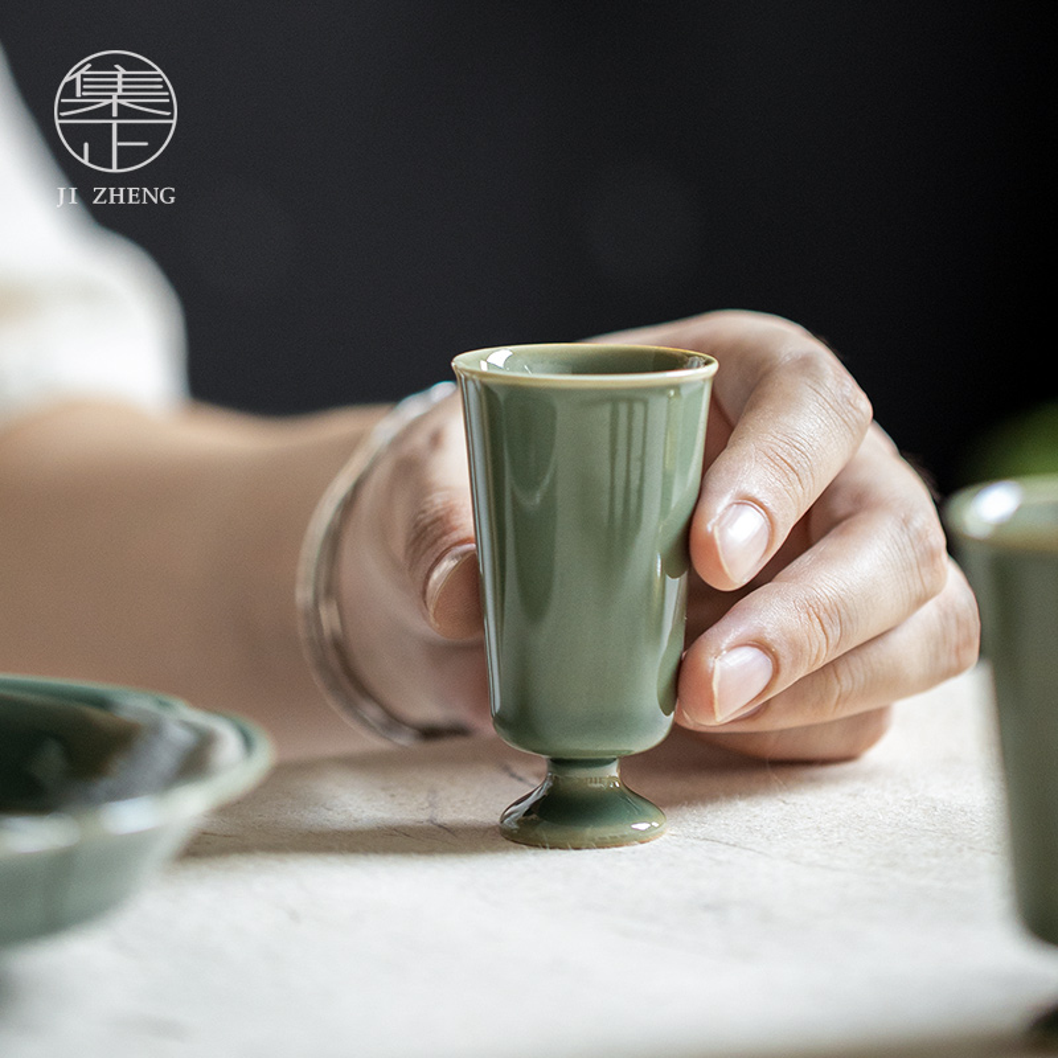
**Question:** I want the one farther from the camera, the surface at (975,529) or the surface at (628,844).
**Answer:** The surface at (628,844).

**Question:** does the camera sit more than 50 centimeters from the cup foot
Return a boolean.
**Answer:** False

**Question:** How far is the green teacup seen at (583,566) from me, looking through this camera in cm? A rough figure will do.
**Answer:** Approximately 32 centimeters.

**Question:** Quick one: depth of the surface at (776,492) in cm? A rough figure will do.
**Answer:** Approximately 34 centimeters.

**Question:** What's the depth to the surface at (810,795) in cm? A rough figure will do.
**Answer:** Approximately 36 centimeters.

